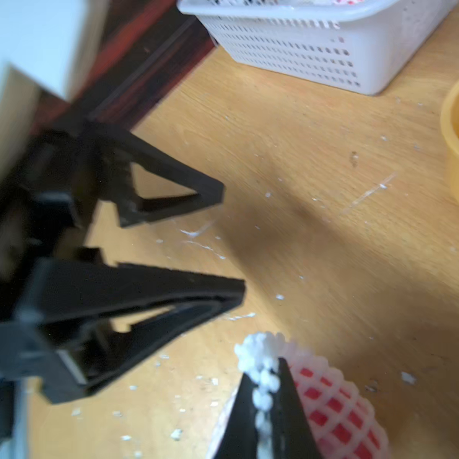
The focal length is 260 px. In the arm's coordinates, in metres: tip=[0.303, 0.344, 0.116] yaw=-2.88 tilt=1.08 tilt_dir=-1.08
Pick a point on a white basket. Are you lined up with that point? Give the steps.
White basket: at (347, 46)
Where the gripper would land, going straight down: (321, 388)
Gap right in the picture ~ 0.070 m
Gap up in the picture ~ 0.245 m
Picture right, in the arm's axes = (cos(yaw), sin(yaw)) = (cos(-2.88), sin(-2.88)) = (-0.966, -0.259)
Picture up, in the arm's axes = (-sin(yaw), cos(yaw)) = (0.259, -0.966)
Move = gap right * picture right + gap up * picture up = 0.070 * (-0.966, -0.259) + 0.245 * (0.259, -0.966) = (-0.004, -0.255) m
Target = tip + move = (0.303, 0.344) + (-0.004, -0.255) = (0.299, 0.089) m
Distance to move = sqrt((-0.004)**2 + (-0.255)**2) = 0.255 m
Lined up (within 0.02 m)? 0.255 >= 0.02, so no
